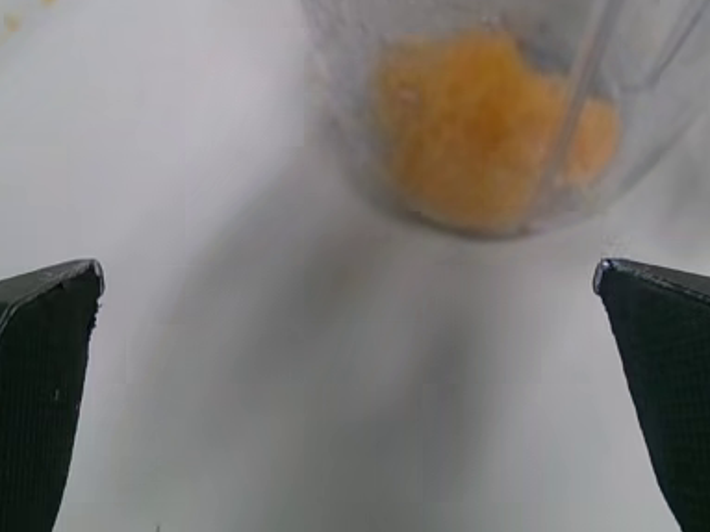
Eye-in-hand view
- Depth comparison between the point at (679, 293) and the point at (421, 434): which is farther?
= point at (421, 434)
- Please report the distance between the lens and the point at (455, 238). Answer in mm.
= 229
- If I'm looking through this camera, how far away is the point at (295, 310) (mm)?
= 223
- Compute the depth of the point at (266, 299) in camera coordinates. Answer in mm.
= 225
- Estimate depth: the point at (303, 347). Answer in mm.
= 217
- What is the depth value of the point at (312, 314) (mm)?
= 222
